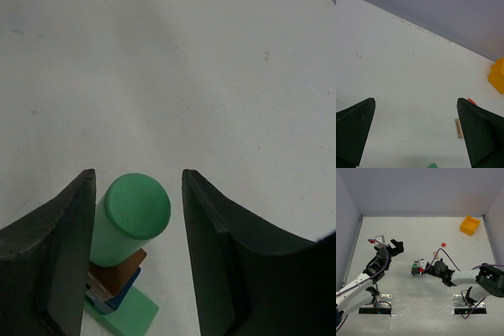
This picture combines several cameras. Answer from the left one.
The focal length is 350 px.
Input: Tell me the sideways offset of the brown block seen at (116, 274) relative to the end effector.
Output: Maybe 0.014 m to the left.
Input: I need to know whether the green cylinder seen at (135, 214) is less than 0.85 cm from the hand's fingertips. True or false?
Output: False.
